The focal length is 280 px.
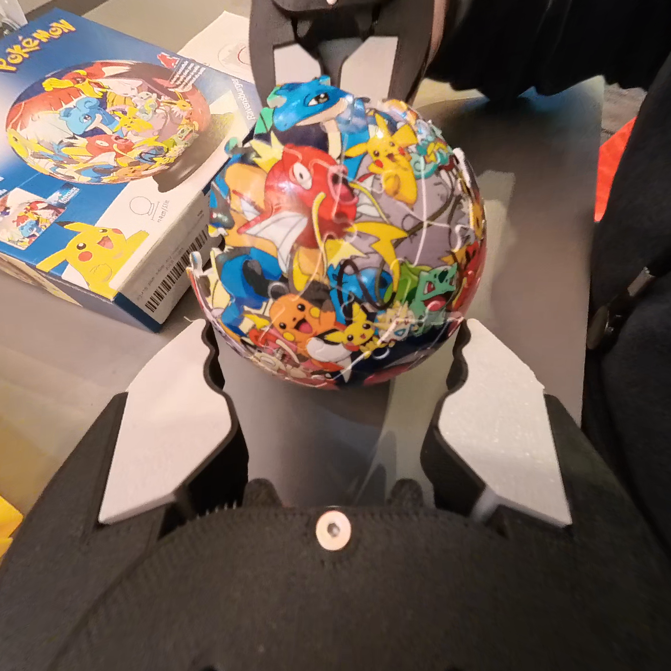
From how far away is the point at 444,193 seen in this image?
8.2cm

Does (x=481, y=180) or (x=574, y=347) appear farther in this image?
(x=481, y=180)

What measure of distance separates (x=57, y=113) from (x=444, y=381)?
0.304 m

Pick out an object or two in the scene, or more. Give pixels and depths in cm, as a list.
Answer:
- blue puzzle box (90, 163): 16.9 cm
- puzzle ball (344, 232): 7.4 cm
- smooth grey table (72, 363): 17.3 cm

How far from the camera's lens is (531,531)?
0.172 feet

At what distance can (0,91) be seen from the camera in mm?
181

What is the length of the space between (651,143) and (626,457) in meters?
0.198

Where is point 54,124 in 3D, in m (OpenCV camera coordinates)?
(-0.176, -0.132, 0.176)

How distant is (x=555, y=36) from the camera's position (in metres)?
0.216

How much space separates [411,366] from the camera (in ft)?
0.355

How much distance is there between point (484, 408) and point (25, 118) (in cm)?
29.7

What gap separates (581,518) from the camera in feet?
0.177

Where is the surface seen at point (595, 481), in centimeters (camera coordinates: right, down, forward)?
(5.5, 3.1, 6.0)

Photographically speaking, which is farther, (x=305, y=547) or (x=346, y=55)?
(x=346, y=55)

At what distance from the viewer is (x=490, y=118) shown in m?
0.298

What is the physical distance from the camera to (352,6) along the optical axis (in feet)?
0.422
